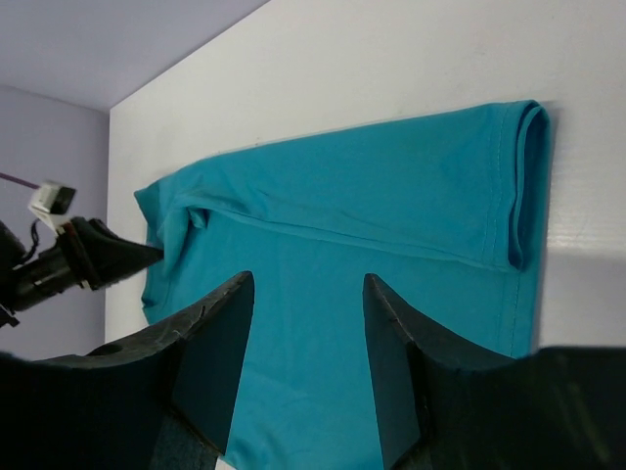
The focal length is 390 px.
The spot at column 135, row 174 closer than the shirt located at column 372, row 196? no
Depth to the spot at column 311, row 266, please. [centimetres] 33.9
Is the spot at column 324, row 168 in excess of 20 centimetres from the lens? yes
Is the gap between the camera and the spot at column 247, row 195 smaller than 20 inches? yes
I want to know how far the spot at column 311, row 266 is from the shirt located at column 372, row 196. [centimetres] 9.0
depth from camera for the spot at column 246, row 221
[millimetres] 408
